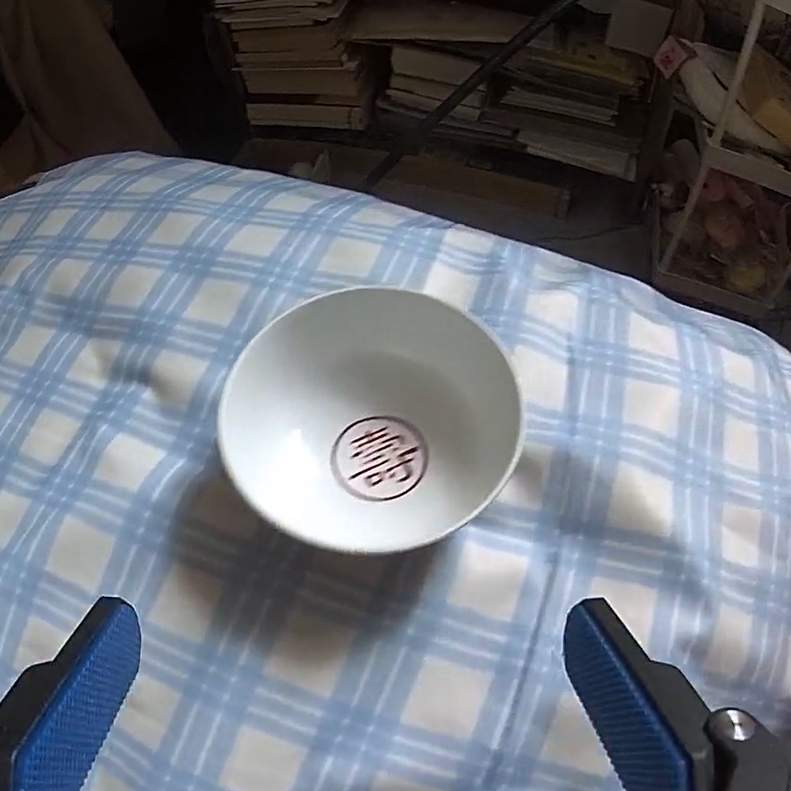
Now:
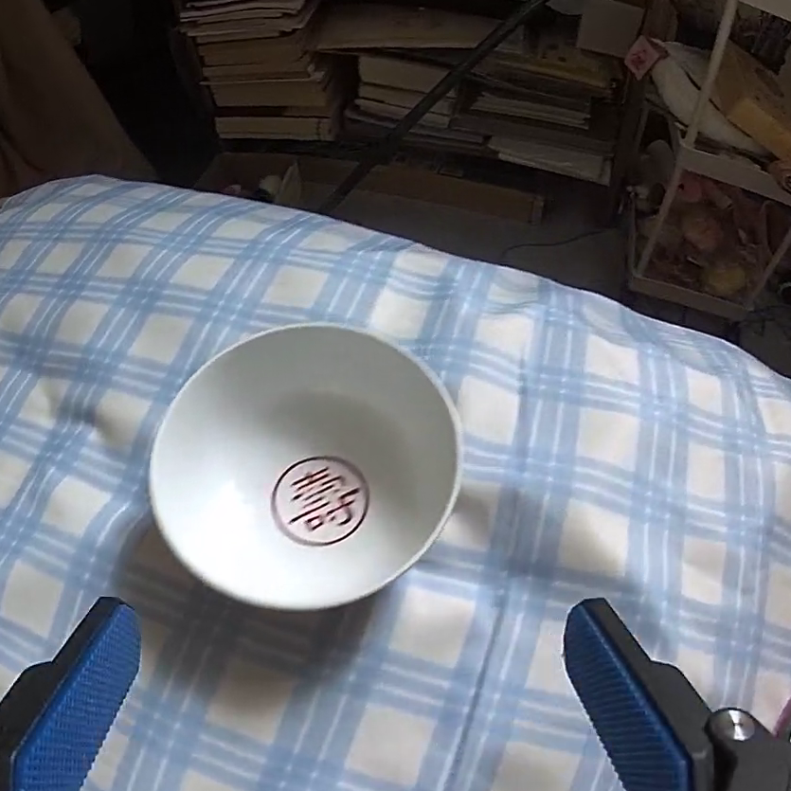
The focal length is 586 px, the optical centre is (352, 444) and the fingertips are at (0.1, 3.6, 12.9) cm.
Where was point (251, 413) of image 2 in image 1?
[314, 372]
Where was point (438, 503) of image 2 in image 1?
[500, 460]
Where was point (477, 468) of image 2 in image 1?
[531, 430]
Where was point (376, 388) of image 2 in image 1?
[438, 351]
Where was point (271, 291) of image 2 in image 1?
[326, 260]
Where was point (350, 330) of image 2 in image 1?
[414, 293]
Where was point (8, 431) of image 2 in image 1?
[57, 390]
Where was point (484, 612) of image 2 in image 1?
[537, 568]
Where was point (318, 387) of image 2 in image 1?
[381, 349]
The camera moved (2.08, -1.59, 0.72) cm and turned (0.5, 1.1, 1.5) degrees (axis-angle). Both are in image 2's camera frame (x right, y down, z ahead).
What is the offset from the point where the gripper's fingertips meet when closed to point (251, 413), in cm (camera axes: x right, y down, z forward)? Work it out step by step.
Same point in image 1: (314, 372)
Lens distortion: small
With the camera's turn undone = (314, 372) rotated by (-0.5, -1.1, -1.5) degrees = (301, 378)
Shift in x = 301 - 251 = 50 px
Pixels from centre = 301 - 352 = -51 px
Depth = (focal length * move right - pixels from centre * move ahead) / shift = (586 * 2.08 - (-51) * 0.72) / 50 = (1218.88 - (-36.72)) / 50 = 1255.6 / 50 = 25.1 cm
Right of the camera = (x - centre x) * depth / focal length = (251 - 352) * 25.1 / 586 = -4.3 cm
Down from the camera = (y - centre y) * depth / focal length = (413 - 444) * 25.1 / 586 = -1.3 cm
From the fingertips = (right, down, depth) - fingertips = (-4.3, -1.3, 25.1) - (0.1, 3.6, 12.9) = (-4.4, -4.9, 12.2) cm
If I closed now, would that point be between the fingertips? no
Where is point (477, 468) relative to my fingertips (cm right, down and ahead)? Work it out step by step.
Same point in image 1: (531, 430)
Lens distortion: too large to triangulate
Depth: about 24.5 cm
Right of the camera = (x - centre x) * depth / focal length = (477 - 352) * 24.5 / 586 = 5.2 cm
Down from the camera = (y - centre y) * depth / focal length = (468 - 444) * 24.5 / 586 = 1.0 cm
From the fingertips = (right, down, depth) - fingertips = (5.2, 1.0, 24.5) - (0.1, 3.6, 12.9) = (5.1, -2.6, 11.6) cm
If I closed now, would that point be between the fingertips? no
